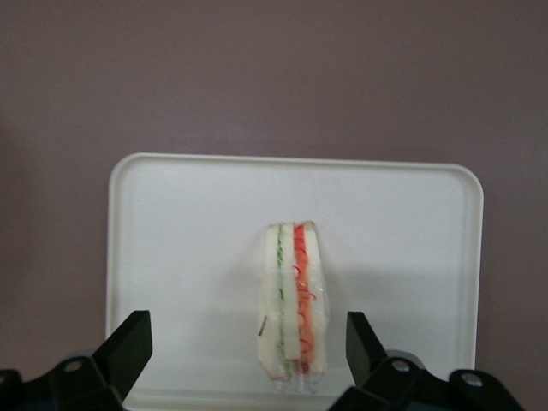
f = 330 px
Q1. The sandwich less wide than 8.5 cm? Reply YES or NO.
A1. YES

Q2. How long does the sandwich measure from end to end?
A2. roughly 14.2 cm

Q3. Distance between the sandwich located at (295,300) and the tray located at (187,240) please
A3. roughly 12.7 cm

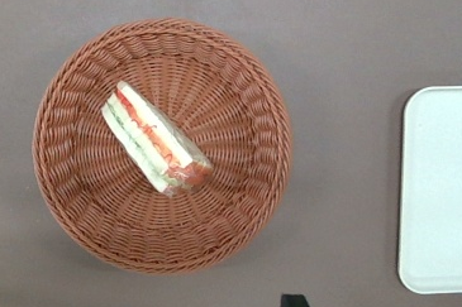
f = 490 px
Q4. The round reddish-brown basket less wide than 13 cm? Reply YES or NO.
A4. NO

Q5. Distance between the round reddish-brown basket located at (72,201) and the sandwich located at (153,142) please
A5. roughly 14.5 cm

